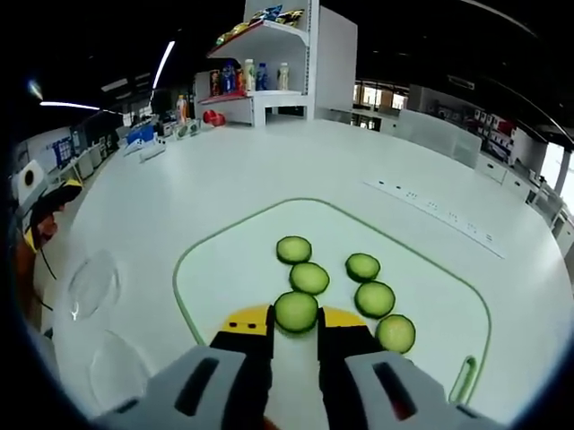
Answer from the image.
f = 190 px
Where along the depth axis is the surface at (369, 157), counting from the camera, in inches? Estimated at 17.4 in.
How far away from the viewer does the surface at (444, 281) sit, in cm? Depth: 14.1 cm.
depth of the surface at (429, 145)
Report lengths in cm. I'd say 68.6 cm.
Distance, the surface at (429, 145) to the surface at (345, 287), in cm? Around 87.8 cm.
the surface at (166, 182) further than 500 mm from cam no
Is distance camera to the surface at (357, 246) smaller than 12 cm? no
